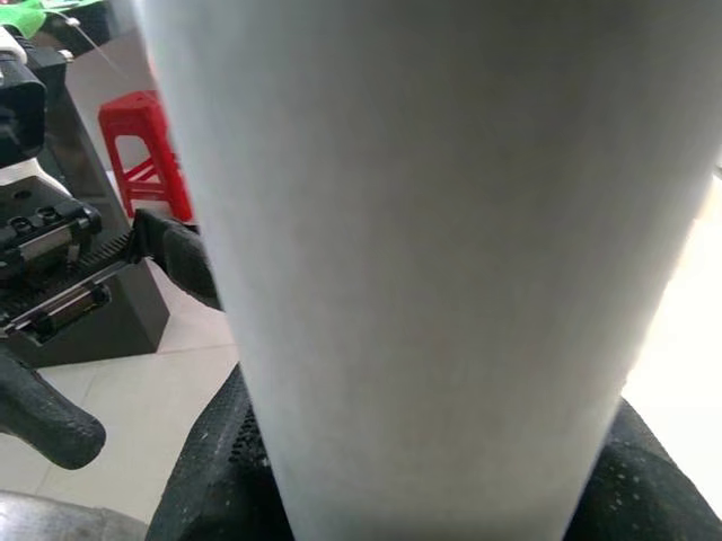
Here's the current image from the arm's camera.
Operator: Please tell me the depth of pixel (494, 290) as seen from the camera. Tell me briefly.
Robot: I'd estimate 44 millimeters.
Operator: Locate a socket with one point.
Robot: No socket in view, so I can't say.
Operator: I want to know how far pixel (486, 457) is from the camera. Tell me briefly.
Robot: Close to 57 millimeters.
Operator: Find a leg. Give the pixel, then the depth in millimeters.
Robot: (430, 258), 43 millimeters
